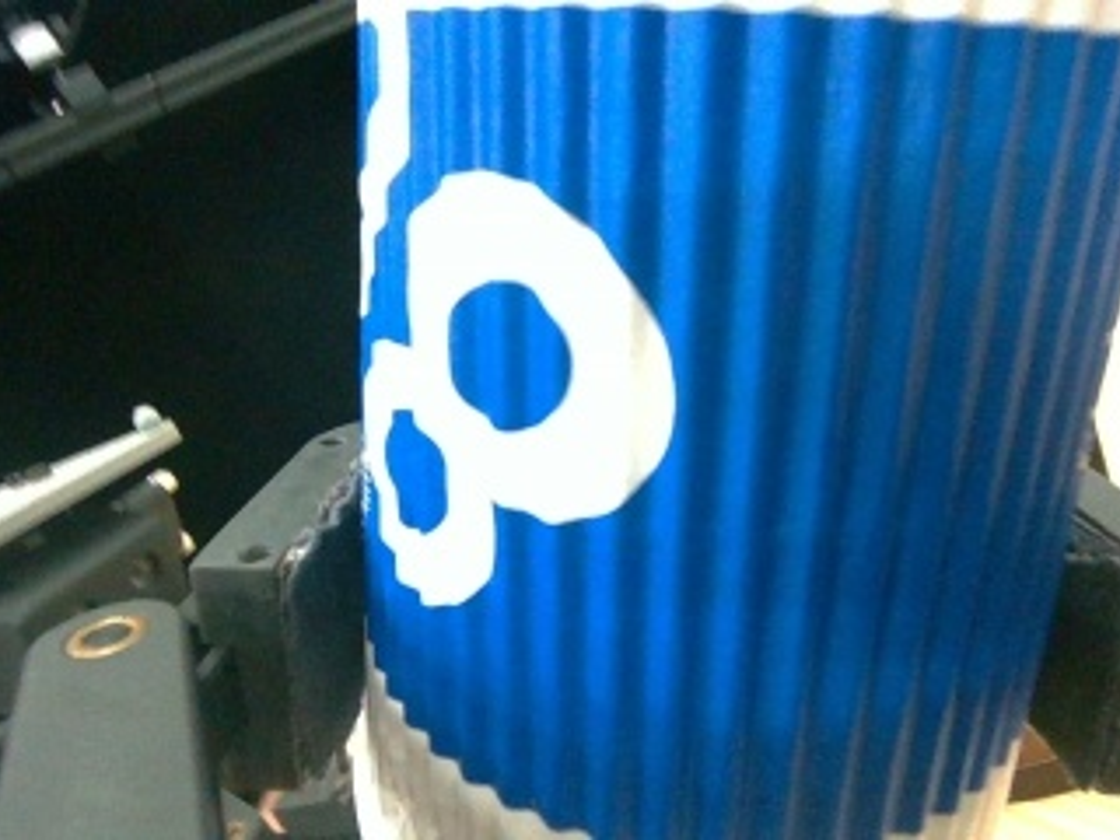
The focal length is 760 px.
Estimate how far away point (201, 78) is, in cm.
95.1
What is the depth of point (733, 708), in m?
0.06
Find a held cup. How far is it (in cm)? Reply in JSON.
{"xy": [736, 421], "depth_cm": 4.9}
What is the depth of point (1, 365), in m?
0.90
